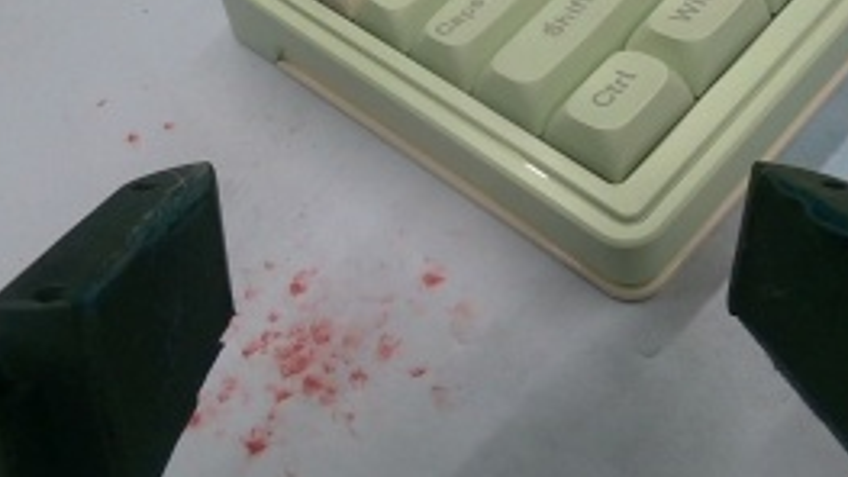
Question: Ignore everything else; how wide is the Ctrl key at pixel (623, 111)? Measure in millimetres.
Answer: Around 22 mm.

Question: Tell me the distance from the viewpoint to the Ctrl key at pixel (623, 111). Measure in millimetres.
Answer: Around 122 mm.

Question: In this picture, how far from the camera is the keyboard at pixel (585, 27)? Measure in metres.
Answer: Around 0.132 m.

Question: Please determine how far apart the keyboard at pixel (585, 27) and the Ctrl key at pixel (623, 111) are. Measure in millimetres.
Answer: Around 21 mm.

